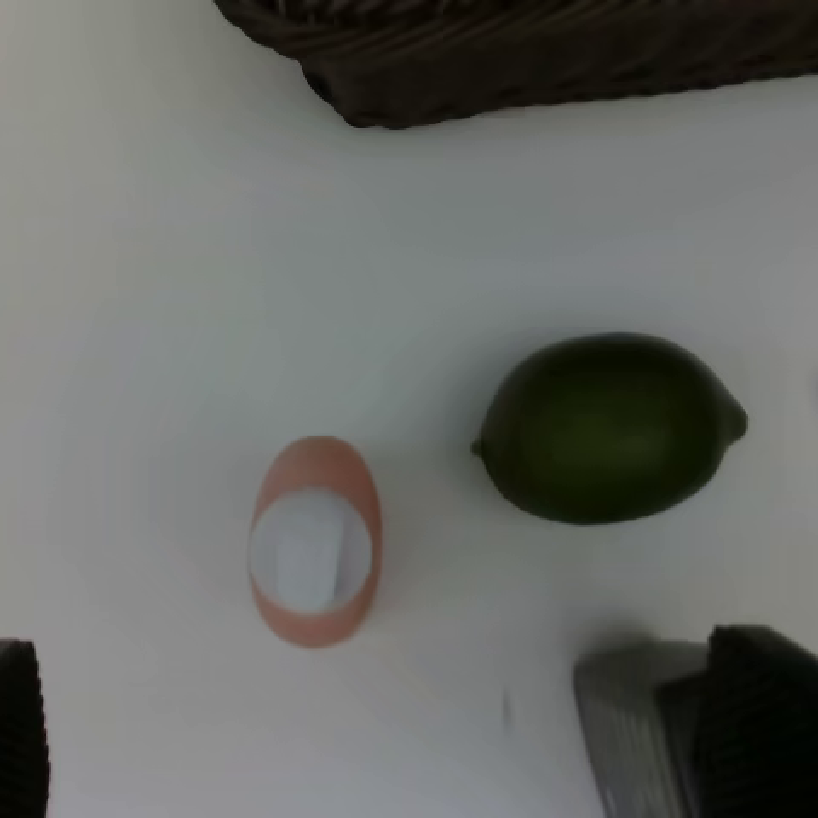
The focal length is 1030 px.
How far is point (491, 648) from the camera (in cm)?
33.1
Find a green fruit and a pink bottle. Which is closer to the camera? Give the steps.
Green fruit: at (609, 426), depth ≈ 29.3 cm
Pink bottle: at (316, 563), depth ≈ 22.4 cm
Comparison: 22.4 < 29.3
Closer: pink bottle
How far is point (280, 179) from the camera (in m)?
0.37
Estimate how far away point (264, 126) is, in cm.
37.3
